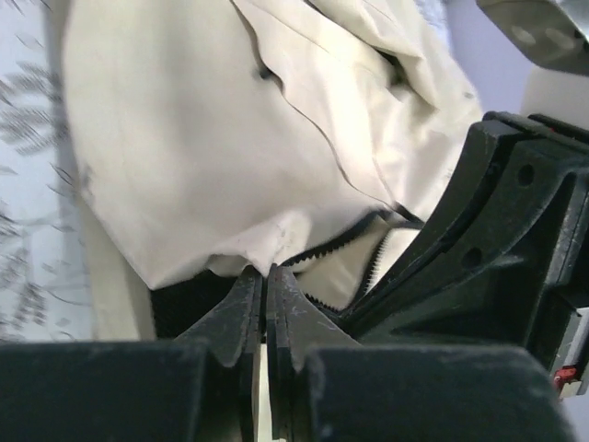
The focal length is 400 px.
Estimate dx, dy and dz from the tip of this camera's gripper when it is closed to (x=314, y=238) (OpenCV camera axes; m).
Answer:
(0.021, -0.009, 0.092)

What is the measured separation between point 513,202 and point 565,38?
53mm

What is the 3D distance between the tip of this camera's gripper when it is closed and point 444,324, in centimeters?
7.5

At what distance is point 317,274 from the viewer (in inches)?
9.57

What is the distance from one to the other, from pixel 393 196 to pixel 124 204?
274mm

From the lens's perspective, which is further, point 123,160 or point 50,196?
point 123,160

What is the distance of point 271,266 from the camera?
138 mm

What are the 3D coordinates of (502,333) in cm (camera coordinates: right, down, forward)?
(8.3, 4.5, 16.1)

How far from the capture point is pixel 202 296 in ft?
0.636

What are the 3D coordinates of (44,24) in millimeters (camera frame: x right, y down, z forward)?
(-105, -83, 161)

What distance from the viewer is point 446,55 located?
525 millimetres

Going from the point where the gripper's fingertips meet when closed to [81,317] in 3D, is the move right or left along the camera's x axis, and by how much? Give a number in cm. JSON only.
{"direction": "left", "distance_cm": 7.8}

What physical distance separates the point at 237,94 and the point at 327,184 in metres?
0.094

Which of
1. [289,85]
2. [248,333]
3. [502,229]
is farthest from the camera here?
[289,85]

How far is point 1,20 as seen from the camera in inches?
5.83

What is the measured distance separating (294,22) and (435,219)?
204 mm

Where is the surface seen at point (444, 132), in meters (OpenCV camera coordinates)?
(0.185, -0.110, 0.498)

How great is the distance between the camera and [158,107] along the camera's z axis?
0.662 feet

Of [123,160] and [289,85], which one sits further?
[289,85]

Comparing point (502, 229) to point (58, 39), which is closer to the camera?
point (502, 229)

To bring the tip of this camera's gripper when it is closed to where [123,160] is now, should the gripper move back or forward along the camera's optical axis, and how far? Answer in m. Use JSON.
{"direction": "forward", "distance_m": 0.031}

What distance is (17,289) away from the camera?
139mm

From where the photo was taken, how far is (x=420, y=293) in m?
0.155

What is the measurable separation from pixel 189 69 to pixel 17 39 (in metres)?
0.086

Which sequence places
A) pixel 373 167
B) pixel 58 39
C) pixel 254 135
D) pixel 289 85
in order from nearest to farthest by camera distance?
1. pixel 58 39
2. pixel 254 135
3. pixel 289 85
4. pixel 373 167

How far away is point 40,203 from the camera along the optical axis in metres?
0.150
